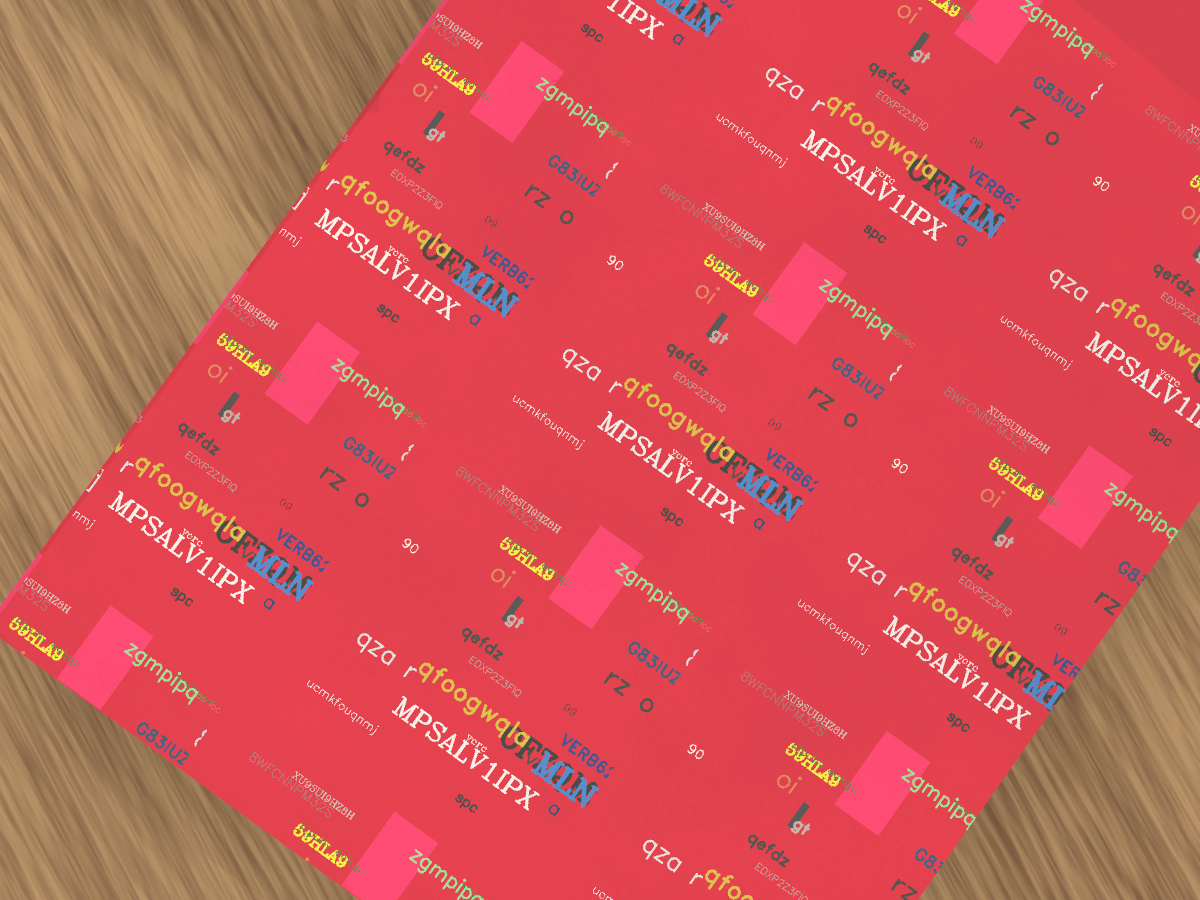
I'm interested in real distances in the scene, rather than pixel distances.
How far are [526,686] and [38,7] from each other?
16.0 cm

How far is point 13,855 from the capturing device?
529 mm

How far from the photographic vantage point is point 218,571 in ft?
1.676

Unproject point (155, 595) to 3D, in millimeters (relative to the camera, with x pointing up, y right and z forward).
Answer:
(-26, -80, 510)

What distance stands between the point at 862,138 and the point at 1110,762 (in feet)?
0.412

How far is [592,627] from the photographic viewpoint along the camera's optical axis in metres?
0.510

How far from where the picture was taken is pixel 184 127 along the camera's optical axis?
537 millimetres

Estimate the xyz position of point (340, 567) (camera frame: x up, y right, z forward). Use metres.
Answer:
(-0.021, -0.047, 0.511)

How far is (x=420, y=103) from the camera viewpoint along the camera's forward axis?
0.516 meters

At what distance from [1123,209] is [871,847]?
12.4 cm

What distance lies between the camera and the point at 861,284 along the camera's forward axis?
1.686 ft

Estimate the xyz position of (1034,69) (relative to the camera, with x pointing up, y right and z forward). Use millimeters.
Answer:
(69, 79, 516)

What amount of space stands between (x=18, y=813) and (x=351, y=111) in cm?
14.6

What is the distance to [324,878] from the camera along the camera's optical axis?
20.81 inches

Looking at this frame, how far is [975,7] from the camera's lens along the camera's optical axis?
1.696 feet

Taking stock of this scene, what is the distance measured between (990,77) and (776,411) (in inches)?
2.86

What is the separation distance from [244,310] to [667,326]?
0.252 feet

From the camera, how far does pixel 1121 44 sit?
516mm
